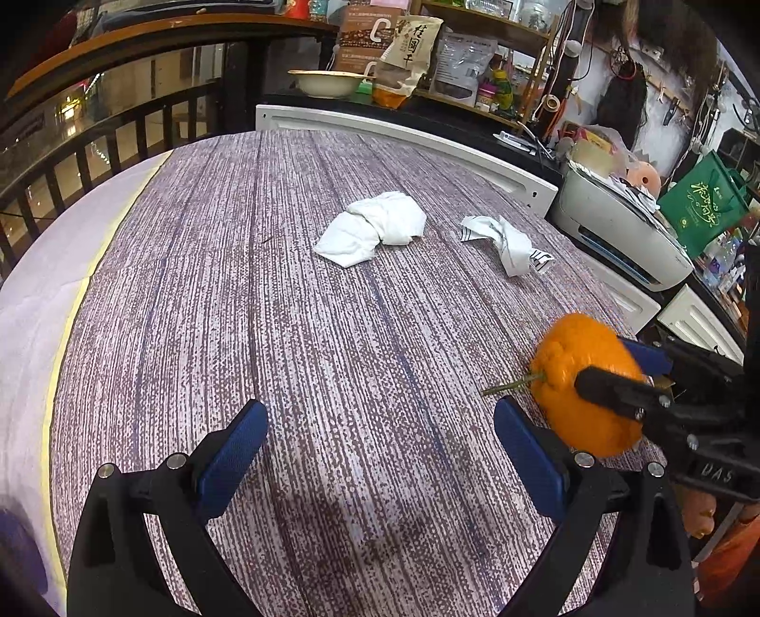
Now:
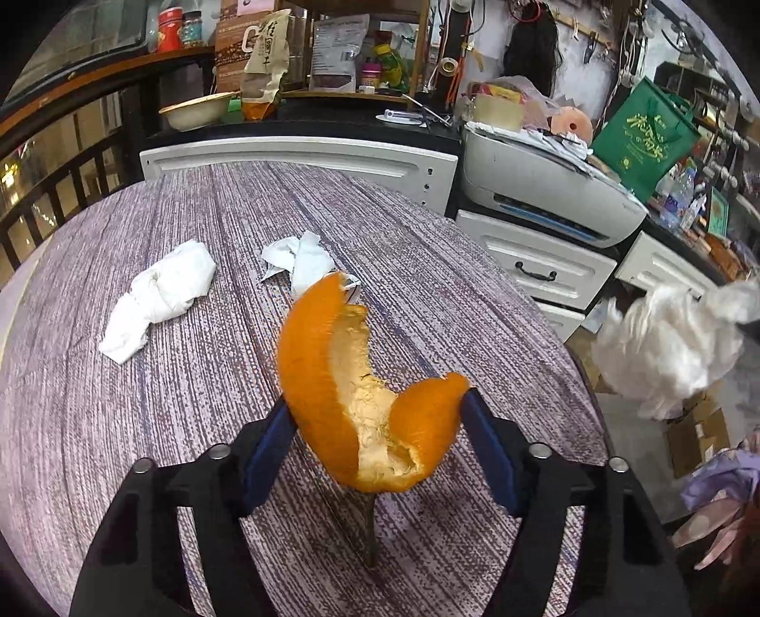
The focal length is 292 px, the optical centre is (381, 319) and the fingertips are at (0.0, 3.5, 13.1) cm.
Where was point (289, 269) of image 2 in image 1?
[496, 239]
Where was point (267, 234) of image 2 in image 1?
[449, 208]
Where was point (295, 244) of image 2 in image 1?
[496, 223]
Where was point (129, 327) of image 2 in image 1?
[360, 240]
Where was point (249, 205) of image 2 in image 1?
[420, 181]
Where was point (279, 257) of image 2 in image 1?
[482, 228]
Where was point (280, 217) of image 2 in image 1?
[453, 199]
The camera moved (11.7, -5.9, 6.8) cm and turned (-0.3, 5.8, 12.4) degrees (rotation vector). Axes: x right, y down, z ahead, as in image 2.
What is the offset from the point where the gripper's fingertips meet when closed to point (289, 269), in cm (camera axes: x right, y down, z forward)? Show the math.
In image 1: (496, 239)
Lens distortion: too large to triangulate
Depth by eye ≈ 17.8 cm
Right of the camera ≈ -5.8 cm
Down from the camera ≈ -3.2 cm
Offset = (right, down, depth) − fingertips = (-5.8, -3.2, 17.8) − (0.0, 3.5, 13.1) = (-5.8, -6.7, 4.7) cm
Between the fingers? no
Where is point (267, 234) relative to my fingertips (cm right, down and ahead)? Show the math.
In image 1: (449, 208)
Lens distortion: too large to triangulate
Depth by eye ≈ 23.7 cm
Right of the camera ≈ -10.1 cm
Down from the camera ≈ -7.5 cm
Offset = (right, down, depth) − fingertips = (-10.1, -7.5, 23.7) − (0.0, 3.5, 13.1) = (-10.1, -11.0, 10.6) cm
Between the fingers? no
